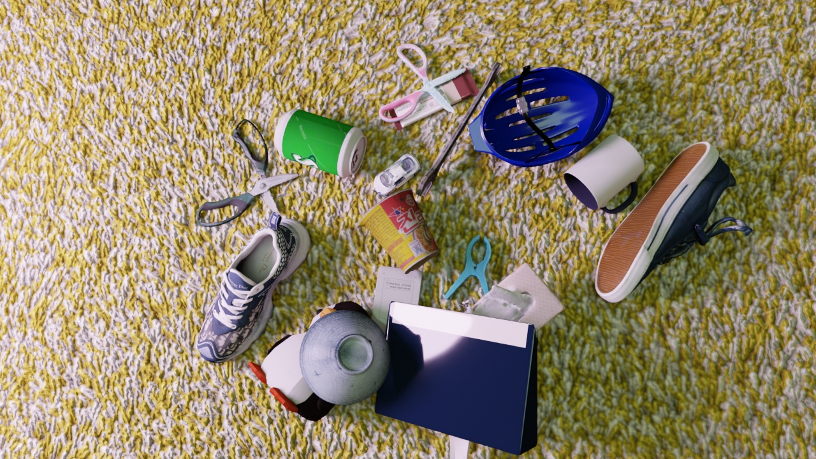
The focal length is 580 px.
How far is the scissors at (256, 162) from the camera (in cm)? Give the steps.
Edge pixels: (251, 121), (204, 226)
Actual size across the view ≈ 20.3 cm
Size in the image = √((251 − 204)² + (226 − 121)²) = 115 px
Depth = focal length × actual size / size in the image = 580 × 20.3 / 115 = 102.4 cm
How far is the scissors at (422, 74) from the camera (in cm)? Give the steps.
Edge pixels: (422, 49), (401, 126)
Actual size across the view ≈ 13.8 cm
Size in the image = √((422 − 401)² + (126 − 49)²) = 80 px
Depth = focal length × actual size / size in the image = 580 × 13.8 / 80 = 100.0 cm
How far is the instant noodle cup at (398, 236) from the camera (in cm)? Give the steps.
Edge pixels: (380, 202), (425, 262)
Actual size across the view ≈ 12.1 cm
Size in the image = √((425 − 380)² + (262 − 202)²) = 75 px
Depth = focal length × actual size / size in the image = 580 × 12.1 / 75 = 93.6 cm
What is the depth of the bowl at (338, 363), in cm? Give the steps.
Edge pixels: (344, 310), (344, 404)
Actual size across the view ≈ 13.4 cm
Size in the image = 404 − 310 = 94 px
Depth = focal length × actual size / size in the image = 580 × 13.4 / 94 = 82.7 cm
